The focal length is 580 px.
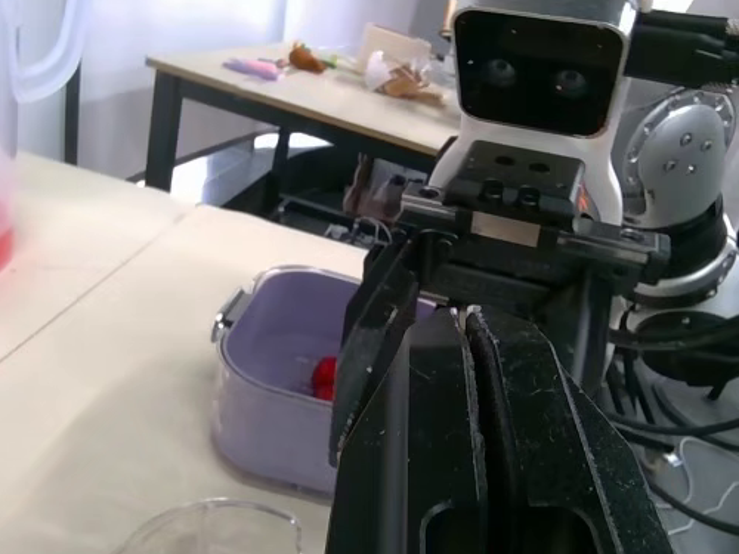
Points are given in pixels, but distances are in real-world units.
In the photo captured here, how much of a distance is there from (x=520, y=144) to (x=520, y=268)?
0.035 metres

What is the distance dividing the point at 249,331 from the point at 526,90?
0.878ft

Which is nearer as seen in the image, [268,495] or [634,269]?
[634,269]

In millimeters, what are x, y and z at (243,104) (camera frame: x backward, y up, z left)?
(-1065, 311, 225)

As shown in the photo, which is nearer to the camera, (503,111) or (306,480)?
(503,111)

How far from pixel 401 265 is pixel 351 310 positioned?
0.019 meters

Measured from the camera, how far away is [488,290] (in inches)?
6.24

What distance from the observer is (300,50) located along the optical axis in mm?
1400

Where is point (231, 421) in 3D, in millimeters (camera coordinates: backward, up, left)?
(-318, -78, 74)

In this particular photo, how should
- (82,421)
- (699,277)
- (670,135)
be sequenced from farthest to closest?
(82,421) → (699,277) → (670,135)

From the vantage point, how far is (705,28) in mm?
122

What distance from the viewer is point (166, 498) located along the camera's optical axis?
30.8 centimetres

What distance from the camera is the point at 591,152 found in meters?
0.156

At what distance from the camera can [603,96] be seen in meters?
0.130

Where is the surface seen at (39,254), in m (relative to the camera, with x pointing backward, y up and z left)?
(-0.496, 0.018, 0.271)

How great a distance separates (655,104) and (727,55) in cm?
10.1

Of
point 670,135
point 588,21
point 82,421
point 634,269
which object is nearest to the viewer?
point 588,21

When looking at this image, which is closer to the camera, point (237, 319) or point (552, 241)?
point (552, 241)

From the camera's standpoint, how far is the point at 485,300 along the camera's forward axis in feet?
0.525

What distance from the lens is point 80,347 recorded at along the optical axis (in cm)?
40.4

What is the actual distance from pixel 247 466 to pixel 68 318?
7.76 inches

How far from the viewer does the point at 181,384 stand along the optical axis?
391 mm

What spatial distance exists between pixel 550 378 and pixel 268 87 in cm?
111.4
